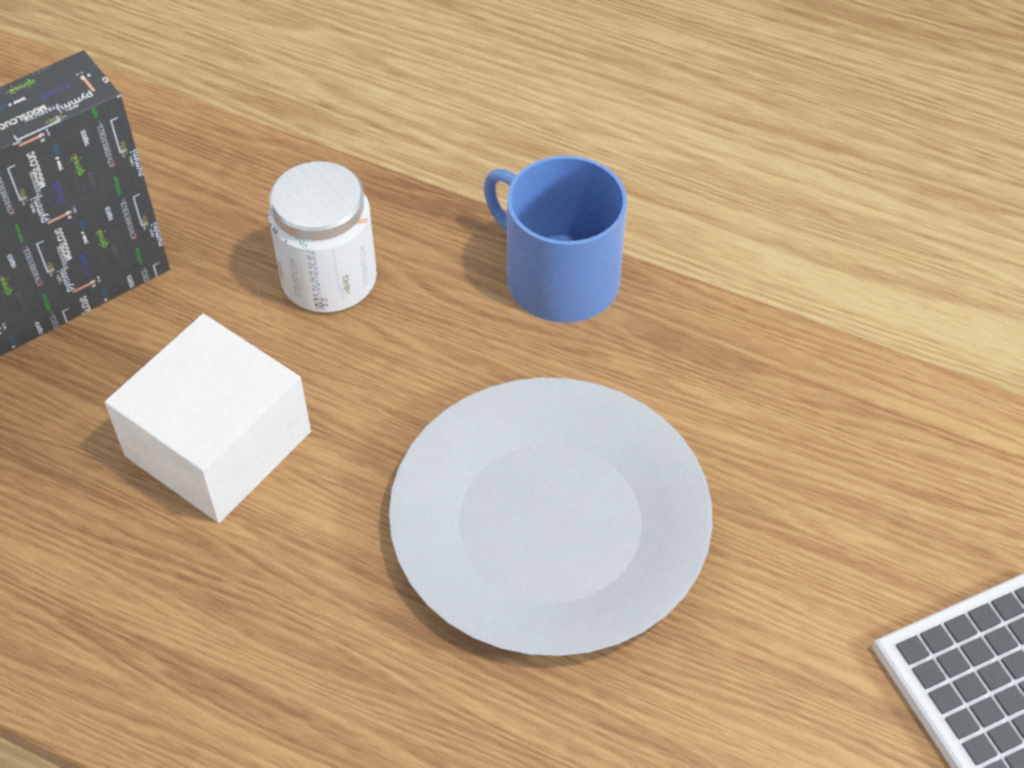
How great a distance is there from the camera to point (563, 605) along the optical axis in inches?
40.79

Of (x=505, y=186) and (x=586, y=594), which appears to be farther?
(x=505, y=186)

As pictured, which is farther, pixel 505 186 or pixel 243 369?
pixel 505 186

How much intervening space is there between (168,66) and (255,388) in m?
1.628

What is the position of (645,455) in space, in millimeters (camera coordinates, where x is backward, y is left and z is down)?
(-1100, -96, 52)

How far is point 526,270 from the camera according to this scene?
115.3cm

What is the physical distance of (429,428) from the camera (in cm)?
110.2

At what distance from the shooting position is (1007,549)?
3.503 ft

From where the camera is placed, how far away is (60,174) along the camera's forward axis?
3.540ft

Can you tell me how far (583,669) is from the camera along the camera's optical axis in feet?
3.328

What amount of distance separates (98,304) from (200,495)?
219 mm

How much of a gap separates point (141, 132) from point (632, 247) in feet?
3.690

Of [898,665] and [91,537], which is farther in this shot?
[91,537]

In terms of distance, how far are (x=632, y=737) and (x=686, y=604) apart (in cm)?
10.5

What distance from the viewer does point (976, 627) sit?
3.336 ft

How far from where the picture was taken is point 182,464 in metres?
1.042

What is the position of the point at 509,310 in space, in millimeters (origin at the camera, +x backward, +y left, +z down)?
(-1193, 2, -58)
